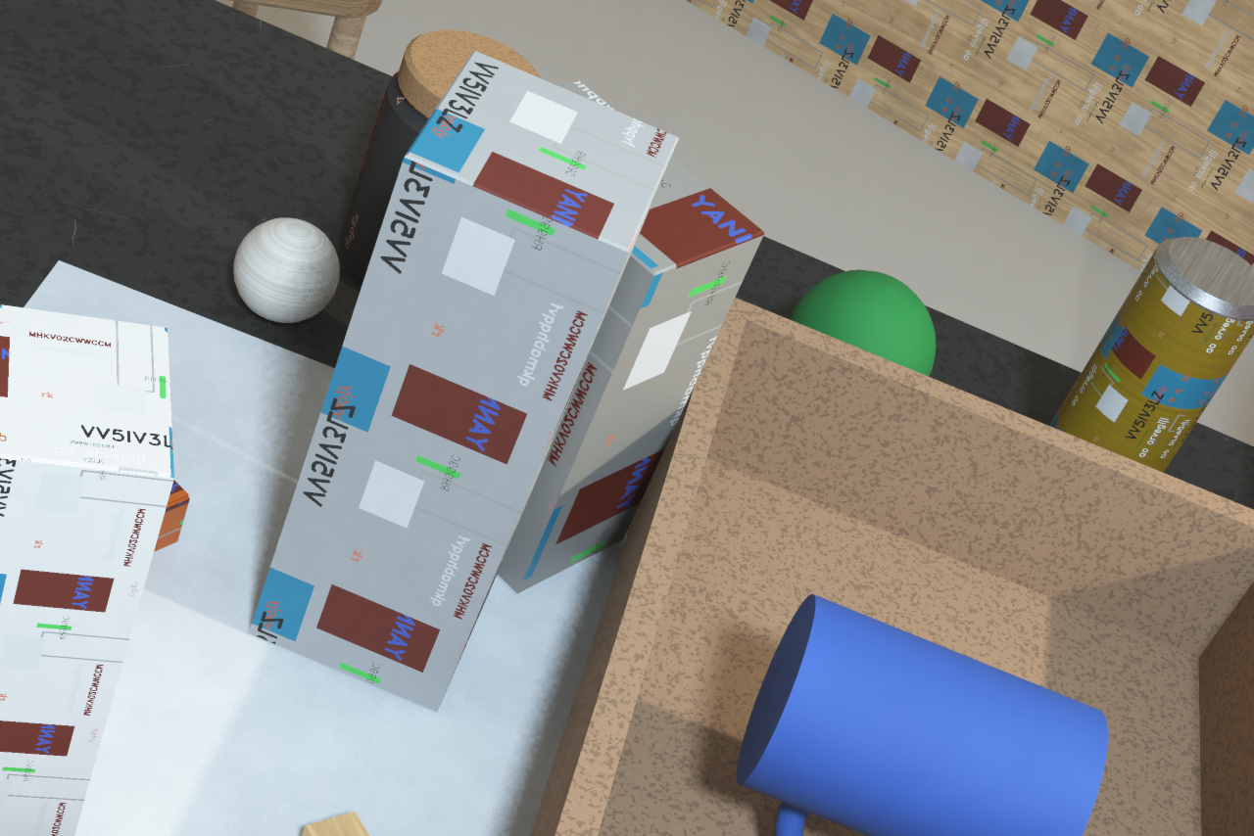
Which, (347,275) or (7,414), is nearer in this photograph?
(7,414)

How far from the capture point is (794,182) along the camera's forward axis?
9.750 ft

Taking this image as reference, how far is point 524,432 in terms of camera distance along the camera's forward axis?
68.9 centimetres

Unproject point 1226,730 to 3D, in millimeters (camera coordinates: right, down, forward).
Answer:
(237, 124, 867)

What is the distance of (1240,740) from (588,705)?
0.283 metres

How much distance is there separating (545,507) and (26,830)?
9.78 inches

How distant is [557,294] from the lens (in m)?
0.657

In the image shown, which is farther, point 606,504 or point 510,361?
point 606,504

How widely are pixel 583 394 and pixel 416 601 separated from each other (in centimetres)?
9.5

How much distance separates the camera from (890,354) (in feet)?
3.081

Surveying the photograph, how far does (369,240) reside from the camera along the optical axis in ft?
3.025

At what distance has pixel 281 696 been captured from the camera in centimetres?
75.1

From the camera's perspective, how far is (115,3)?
3.416ft

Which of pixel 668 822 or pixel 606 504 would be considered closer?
pixel 668 822

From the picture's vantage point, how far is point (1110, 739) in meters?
0.873

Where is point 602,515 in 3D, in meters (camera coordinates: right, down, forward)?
(-0.010, 0.037, 0.837)

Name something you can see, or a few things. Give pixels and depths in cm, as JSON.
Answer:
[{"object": "can", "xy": [1164, 352], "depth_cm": 91.5}]

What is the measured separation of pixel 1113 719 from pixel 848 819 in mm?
211
